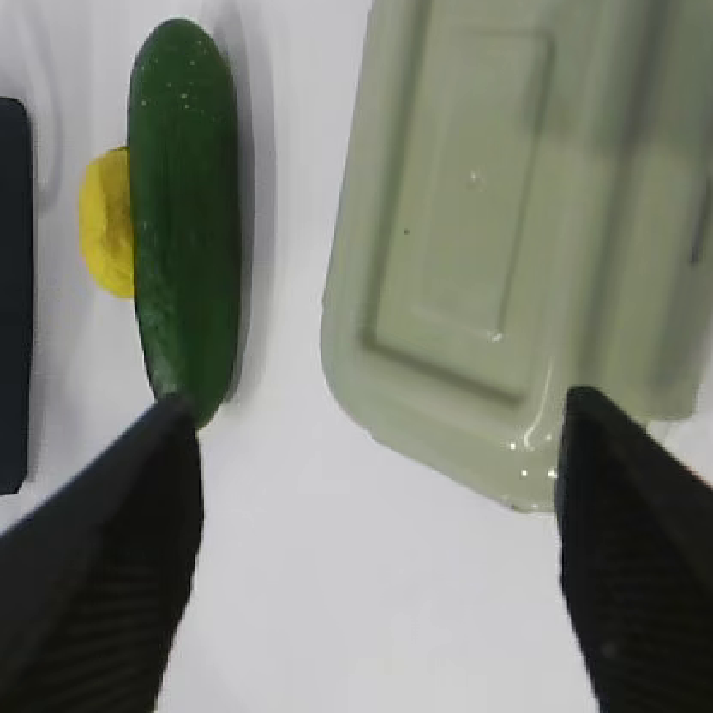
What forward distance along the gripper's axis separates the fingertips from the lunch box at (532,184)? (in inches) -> 3.0 in ahead.
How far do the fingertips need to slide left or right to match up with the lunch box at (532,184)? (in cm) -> 3.7 cm to the right, more or less.
